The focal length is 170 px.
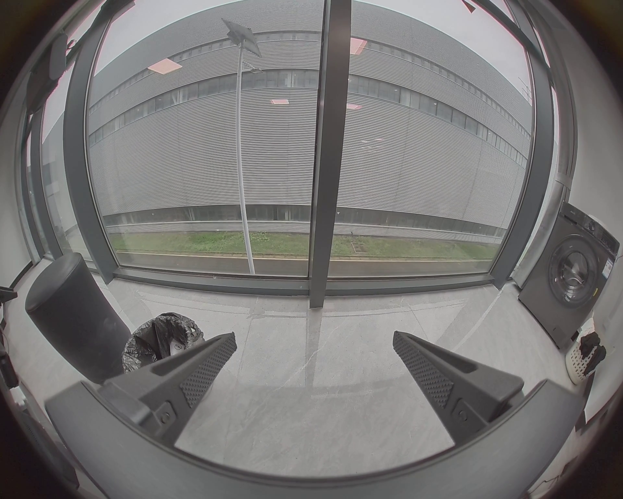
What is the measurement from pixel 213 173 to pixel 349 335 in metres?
0.890

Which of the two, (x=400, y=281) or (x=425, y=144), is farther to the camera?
(x=400, y=281)

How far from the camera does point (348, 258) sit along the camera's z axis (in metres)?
0.851

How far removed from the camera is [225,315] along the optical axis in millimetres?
699

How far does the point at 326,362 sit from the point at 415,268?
2.400 feet

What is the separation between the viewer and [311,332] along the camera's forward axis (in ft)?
2.173

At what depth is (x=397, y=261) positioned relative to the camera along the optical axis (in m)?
0.875

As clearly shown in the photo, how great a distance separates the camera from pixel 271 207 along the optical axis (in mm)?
700

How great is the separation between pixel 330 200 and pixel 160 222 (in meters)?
0.868

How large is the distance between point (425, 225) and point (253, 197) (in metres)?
0.854

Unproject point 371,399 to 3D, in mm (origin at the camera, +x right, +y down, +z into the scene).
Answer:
(200, 495, 429)

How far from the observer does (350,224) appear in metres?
0.760

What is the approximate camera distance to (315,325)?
0.697 meters

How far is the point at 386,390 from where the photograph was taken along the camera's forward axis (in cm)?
45.1

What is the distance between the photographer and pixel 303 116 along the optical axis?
524 mm

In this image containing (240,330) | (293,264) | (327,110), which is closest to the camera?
(327,110)

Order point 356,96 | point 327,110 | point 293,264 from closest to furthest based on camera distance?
point 327,110, point 356,96, point 293,264

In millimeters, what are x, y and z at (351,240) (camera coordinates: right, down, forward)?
(195, -45, 800)

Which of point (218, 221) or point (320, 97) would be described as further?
point (218, 221)

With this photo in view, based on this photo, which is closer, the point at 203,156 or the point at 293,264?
the point at 203,156

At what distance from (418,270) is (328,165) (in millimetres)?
838

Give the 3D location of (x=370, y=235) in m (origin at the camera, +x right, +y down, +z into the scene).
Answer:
(0.285, -0.072, 0.791)

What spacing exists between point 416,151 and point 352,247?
21.10 inches
